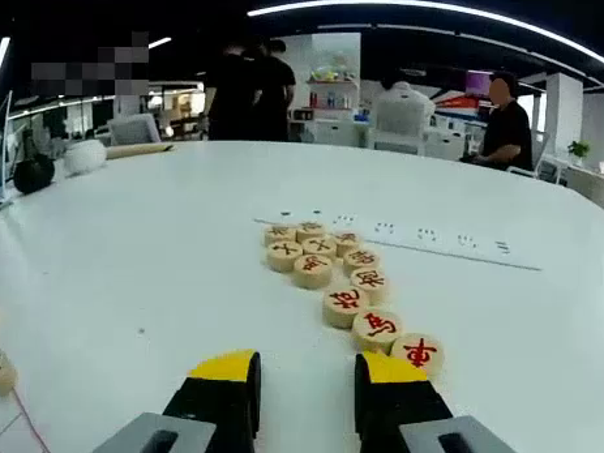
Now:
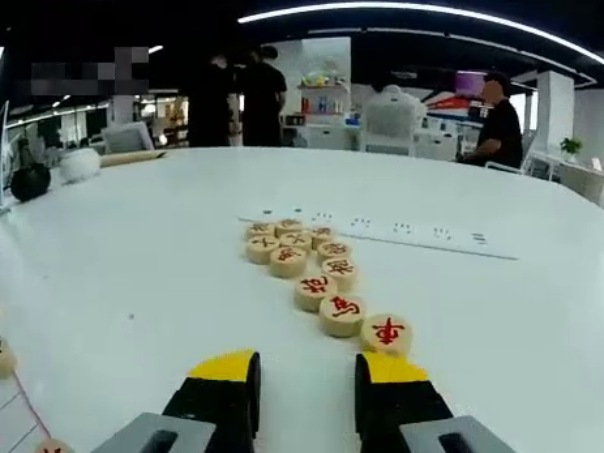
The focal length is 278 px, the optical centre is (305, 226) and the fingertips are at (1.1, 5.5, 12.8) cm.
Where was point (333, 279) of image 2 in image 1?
[365, 293]
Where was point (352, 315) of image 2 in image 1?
[388, 334]
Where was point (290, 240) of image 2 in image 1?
[313, 247]
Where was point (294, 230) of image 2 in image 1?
[316, 235]
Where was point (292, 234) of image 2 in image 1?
[315, 239]
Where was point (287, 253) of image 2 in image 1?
[312, 262]
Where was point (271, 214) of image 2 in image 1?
[290, 216]
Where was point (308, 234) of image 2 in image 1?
[332, 240]
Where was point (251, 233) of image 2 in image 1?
[270, 237]
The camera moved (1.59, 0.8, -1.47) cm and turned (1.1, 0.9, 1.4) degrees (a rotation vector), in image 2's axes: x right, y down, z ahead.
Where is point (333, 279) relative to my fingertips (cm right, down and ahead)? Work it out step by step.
In image 1: (365, 293)
Lens distortion: small
Without the rotation = (365, 293) rotated by (-1.1, -0.9, -1.4) degrees = (362, 297)
Parallax in x = 362 - 333 = 29 px
Pixels from centre = 362 - 305 = 57 px
Depth = (focal length × move right - pixels from centre × move ahead) / parallax = (278 × 1.59 - 57 × (-1.47)) / 29 = (442.02 - (-83.79)) / 29 = 525.81 / 29 = 18.1 cm
Right of the camera = (x - centre x) × depth / focal length = (333 - 305) × 18.1 / 278 = 1.8 cm
Down from the camera = (y - centre y) × depth / focal length = (279 - 226) × 18.1 / 278 = 3.5 cm
Offset = (right, down, depth) - fingertips = (1.8, 3.5, 18.1) - (1.1, 5.5, 12.8) = (0.7, -2.0, 5.3) cm
If I closed now, would that point be between the fingertips? no
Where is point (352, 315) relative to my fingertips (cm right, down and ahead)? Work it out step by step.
In image 1: (388, 334)
Lens distortion: too large to triangulate
Estimated depth ≈ 14.1 cm
Right of the camera ≈ 2.5 cm
Down from the camera ≈ 4.7 cm
Offset = (right, down, depth) - fingertips = (2.5, 4.7, 14.1) - (1.1, 5.5, 12.8) = (1.4, -0.8, 1.3) cm
If I closed now, would that point be between the fingertips? maybe
